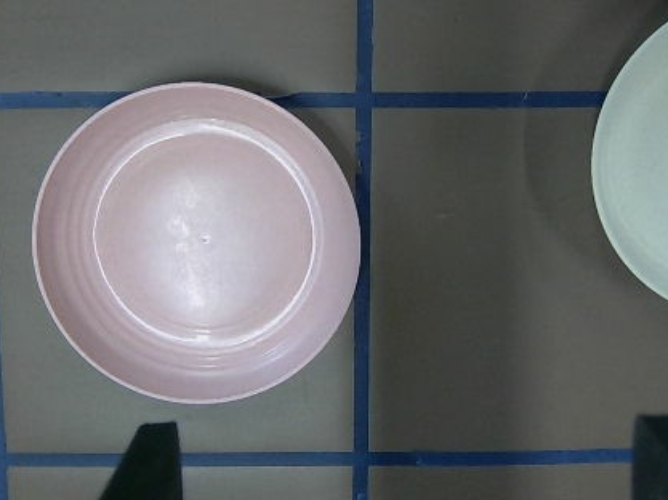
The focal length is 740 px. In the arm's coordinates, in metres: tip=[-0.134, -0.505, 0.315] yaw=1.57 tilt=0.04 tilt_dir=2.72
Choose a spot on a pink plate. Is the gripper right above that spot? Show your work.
Pink plate: pixel (197, 241)
Where the gripper would land: (359, 223)
Offset right in the image ≈ -0.105 m
Offset up in the image ≈ -0.011 m
Image right, in the arm's axes = (cos(yaw), sin(yaw)) = (cos(1.57), sin(1.57)) = (0.001, 1.000)
Image up, in the arm's axes = (-sin(yaw), cos(yaw)) = (-1.000, 0.001)
Move = offset right · image right + offset up · image up = -0.105 · (0.001, 1.000) + (-0.011) · (-1.000, 0.001) = (0.011, -0.105) m
Target = tip + move = (-0.134, -0.505) + (0.011, -0.105) = (-0.123, -0.610) m
Length of the move = √(0.011² + (-0.105)²) = 0.106 m
Lined up (within 0.02 m)? 0.106 ≥ 0.02, so no
